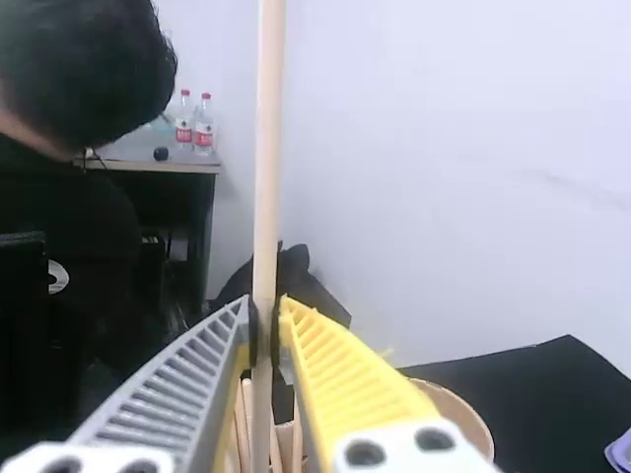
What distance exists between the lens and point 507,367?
2.013ft

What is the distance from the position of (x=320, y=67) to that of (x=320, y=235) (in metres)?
0.45

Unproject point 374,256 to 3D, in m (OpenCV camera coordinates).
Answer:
(0.165, 0.063, 1.061)

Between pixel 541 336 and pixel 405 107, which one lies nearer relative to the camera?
pixel 541 336

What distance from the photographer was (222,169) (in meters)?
1.68

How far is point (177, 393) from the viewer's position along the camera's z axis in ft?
0.29

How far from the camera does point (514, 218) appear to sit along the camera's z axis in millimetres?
729

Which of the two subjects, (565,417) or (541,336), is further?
(541,336)

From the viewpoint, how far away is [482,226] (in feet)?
2.58

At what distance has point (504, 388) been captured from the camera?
1.882 feet

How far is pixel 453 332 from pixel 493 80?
18.19 inches

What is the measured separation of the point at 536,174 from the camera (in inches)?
26.97

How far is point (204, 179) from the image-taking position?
1771mm

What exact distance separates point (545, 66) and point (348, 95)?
1.674 feet

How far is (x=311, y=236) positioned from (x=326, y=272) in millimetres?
125

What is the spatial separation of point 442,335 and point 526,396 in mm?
328

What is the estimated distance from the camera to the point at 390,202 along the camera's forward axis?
99.0 centimetres

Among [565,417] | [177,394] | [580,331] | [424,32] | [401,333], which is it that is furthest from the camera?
[401,333]

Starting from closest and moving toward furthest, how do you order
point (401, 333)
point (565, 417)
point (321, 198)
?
point (565, 417) → point (401, 333) → point (321, 198)

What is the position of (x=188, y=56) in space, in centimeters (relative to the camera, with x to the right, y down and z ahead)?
(-42.8, -64.4, 166.9)

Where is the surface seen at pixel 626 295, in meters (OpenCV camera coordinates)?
(0.421, 0.085, 0.587)
